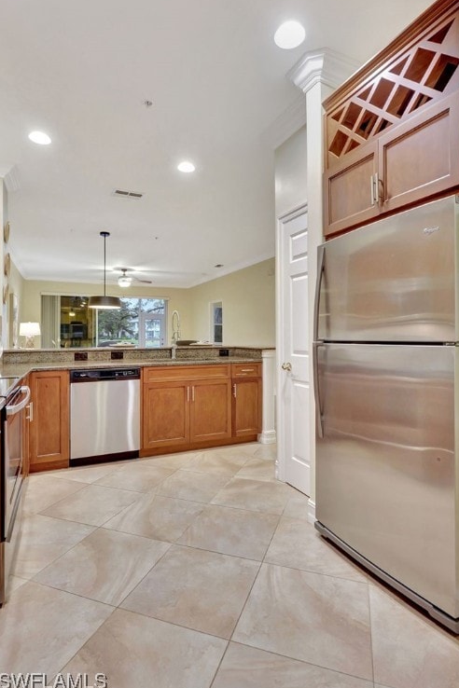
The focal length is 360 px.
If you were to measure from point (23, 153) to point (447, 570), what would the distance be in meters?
3.99

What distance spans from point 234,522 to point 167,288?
8.45 metres

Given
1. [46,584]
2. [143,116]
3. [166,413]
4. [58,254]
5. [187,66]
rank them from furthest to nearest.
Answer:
[58,254] > [166,413] > [143,116] > [187,66] > [46,584]

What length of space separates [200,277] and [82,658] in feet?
26.7

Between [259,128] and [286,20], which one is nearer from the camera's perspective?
[286,20]

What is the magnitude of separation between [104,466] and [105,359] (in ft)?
3.94

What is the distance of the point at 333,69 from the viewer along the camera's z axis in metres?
2.18

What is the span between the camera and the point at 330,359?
6.43ft

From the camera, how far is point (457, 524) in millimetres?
1366

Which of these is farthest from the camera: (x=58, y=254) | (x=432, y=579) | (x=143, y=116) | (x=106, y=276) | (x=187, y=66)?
(x=106, y=276)

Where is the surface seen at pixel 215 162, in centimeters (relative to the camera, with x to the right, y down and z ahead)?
(-12, -166, 333)

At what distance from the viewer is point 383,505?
1.64 metres

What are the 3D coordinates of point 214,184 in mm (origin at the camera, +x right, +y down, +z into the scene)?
(-159, -1673, 3815)

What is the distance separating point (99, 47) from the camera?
6.61ft

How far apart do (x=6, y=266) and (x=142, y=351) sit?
1651mm

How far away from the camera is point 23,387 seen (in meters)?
2.08

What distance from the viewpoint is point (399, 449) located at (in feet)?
5.15

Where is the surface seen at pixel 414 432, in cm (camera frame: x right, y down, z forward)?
(77, 37, 151)

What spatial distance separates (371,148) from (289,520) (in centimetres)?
214

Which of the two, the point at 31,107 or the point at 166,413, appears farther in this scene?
the point at 166,413

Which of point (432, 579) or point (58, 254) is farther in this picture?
point (58, 254)

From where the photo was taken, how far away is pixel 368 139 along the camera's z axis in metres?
1.81

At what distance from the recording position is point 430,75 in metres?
1.56
